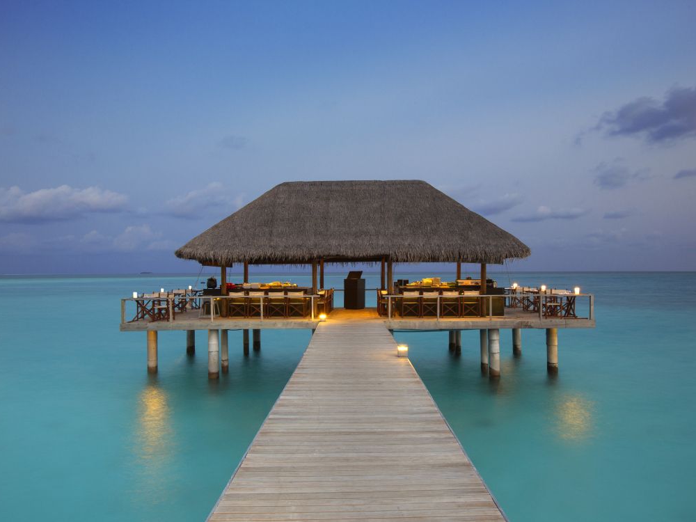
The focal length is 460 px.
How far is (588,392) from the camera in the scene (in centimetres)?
1215

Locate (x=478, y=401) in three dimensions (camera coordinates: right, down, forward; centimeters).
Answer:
(321, 344, 1121)

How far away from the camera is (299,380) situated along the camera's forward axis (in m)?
6.61

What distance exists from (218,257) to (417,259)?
5.36 m

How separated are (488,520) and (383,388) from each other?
3.08m

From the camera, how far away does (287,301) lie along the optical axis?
39.0 feet

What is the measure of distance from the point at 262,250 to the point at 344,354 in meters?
5.03

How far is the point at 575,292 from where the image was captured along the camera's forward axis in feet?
36.6

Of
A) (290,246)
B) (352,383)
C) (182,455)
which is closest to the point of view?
(352,383)

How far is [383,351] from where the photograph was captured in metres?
8.37

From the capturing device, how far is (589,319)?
11.4 metres

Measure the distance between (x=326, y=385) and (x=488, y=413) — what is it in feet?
18.4

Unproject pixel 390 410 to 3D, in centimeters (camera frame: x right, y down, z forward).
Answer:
(49, 174, 533)

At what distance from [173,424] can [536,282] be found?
75.5 meters

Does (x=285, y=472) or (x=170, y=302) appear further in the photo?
(x=170, y=302)

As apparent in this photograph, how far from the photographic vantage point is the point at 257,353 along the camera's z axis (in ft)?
56.9

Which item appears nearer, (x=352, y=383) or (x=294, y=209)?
(x=352, y=383)

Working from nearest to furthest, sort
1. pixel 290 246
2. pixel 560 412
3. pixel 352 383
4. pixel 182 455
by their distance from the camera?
pixel 352 383 < pixel 182 455 < pixel 560 412 < pixel 290 246

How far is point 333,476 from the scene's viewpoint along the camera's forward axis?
12.5 feet

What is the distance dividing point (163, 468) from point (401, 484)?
600 cm

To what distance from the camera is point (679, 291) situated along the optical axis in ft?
180

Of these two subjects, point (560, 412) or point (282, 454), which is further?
point (560, 412)

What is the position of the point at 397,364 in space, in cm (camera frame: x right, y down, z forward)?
(80, 167, 742)
